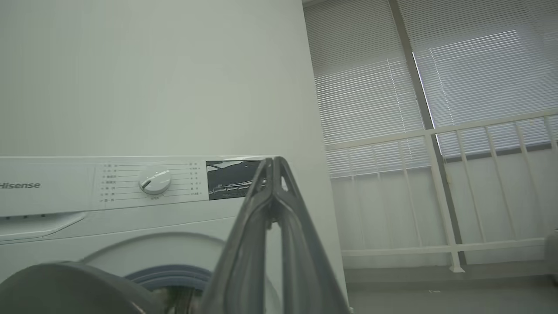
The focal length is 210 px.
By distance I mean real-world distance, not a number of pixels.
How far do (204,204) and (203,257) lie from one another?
0.100 meters

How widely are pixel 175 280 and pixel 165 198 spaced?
0.148 meters

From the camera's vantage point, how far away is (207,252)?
41.7cm

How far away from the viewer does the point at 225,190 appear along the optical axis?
17.85 inches

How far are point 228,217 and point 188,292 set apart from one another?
0.153 meters

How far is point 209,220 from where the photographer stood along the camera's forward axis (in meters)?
0.425

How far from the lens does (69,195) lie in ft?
1.139

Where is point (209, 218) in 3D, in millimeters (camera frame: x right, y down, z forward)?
(-136, 133, 426)

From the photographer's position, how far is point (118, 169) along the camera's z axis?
389mm

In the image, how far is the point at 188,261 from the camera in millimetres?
401

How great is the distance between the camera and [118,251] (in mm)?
364

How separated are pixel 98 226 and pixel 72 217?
0.142 feet

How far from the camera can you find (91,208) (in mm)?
355

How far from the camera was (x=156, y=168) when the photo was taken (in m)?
0.413

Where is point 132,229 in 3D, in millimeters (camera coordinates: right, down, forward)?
(-256, 137, 371)

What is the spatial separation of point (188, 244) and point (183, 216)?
0.181ft

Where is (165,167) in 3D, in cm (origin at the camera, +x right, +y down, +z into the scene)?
(-22.0, 3.2, 41.7)

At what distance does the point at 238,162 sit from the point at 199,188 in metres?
0.098
